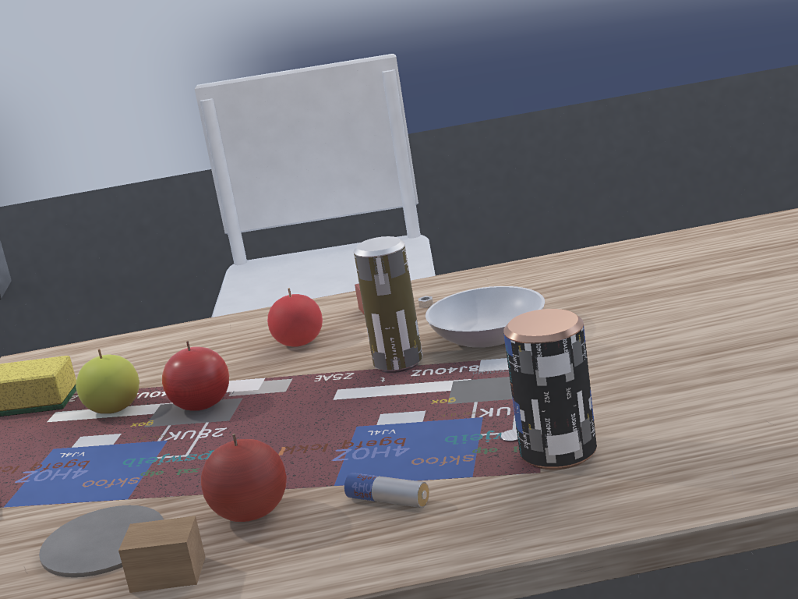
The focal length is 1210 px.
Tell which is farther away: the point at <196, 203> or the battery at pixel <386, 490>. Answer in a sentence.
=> It's the point at <196, 203>.
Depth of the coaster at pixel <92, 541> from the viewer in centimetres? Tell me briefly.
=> Looks like 101.3cm.
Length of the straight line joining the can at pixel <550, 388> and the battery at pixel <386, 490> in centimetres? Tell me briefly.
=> Straight line: 15.7cm.
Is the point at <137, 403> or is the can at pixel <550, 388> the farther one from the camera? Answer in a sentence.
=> I'd go with the point at <137, 403>.
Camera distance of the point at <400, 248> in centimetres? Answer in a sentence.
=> The point at <400, 248> sits about 121.9cm away.
